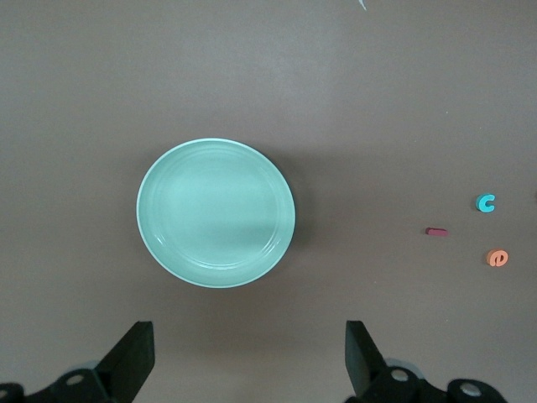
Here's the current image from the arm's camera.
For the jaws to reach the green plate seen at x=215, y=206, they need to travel 64 mm left, 38 mm up and 268 mm forward.
